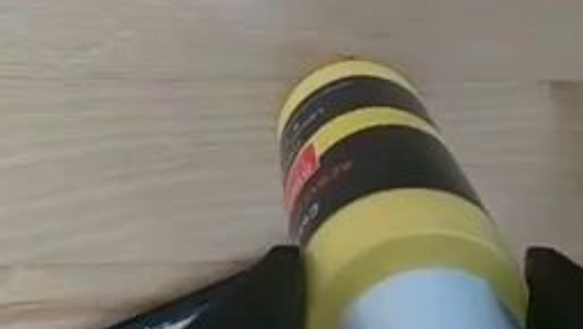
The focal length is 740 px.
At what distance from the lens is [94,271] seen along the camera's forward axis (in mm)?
185

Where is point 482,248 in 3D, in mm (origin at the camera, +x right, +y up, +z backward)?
(25, -11, -95)

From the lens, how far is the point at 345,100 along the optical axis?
0.461ft

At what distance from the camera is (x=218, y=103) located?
0.167m

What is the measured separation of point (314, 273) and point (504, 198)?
94 mm

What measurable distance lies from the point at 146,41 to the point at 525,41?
0.084 metres

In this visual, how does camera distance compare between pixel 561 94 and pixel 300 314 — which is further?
pixel 561 94

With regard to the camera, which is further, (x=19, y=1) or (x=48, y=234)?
(x=48, y=234)

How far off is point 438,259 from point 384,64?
7.8 centimetres

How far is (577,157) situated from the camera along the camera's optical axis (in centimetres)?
17.5

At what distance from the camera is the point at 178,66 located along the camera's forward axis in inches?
6.42

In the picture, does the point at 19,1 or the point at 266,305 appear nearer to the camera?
the point at 266,305

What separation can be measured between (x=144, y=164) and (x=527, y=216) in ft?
0.310

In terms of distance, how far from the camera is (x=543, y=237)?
18.4cm

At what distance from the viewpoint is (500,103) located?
16.9 centimetres

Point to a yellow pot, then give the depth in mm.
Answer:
[389, 243], 95 mm

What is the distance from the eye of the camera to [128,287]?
18.7 cm

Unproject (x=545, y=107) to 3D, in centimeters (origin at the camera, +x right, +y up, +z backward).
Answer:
(6.0, 1.3, -16.9)
